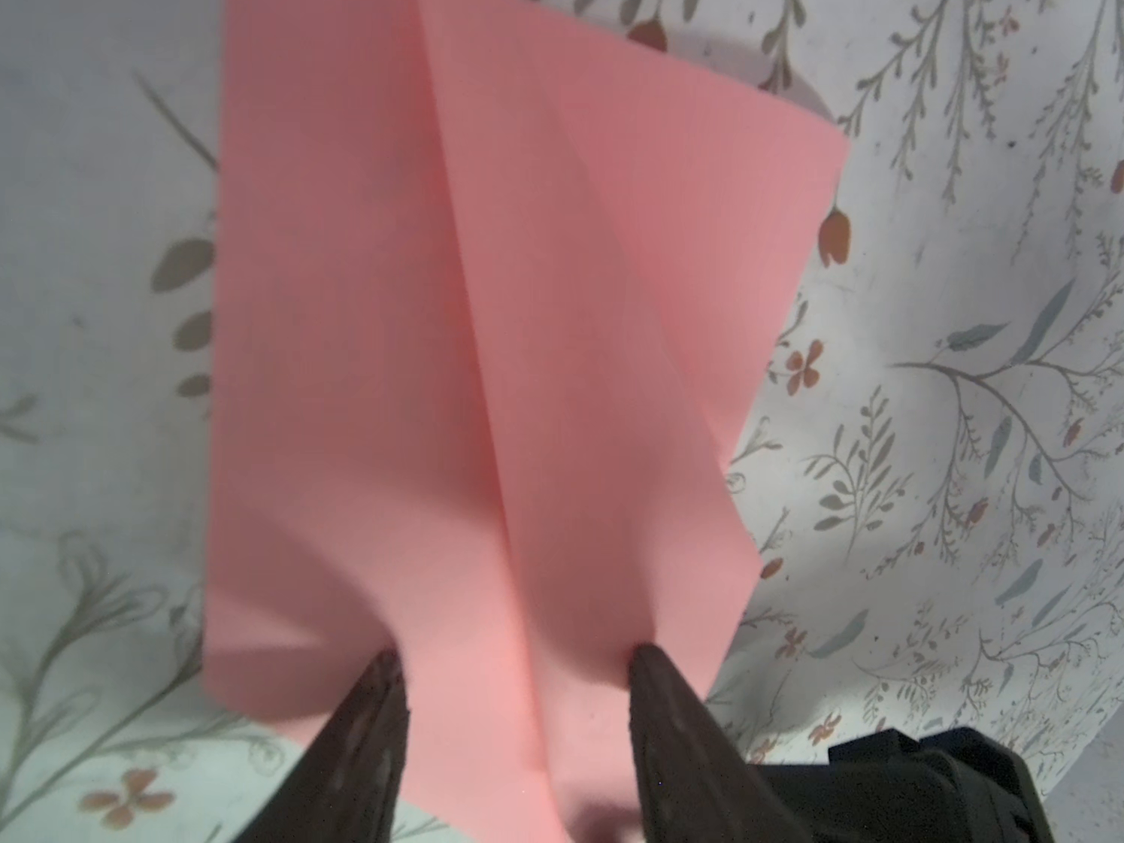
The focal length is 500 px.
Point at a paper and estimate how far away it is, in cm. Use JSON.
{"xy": [467, 437], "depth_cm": 8.2}
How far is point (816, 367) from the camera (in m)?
0.12
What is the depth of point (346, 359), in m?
0.07
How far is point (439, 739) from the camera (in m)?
0.10
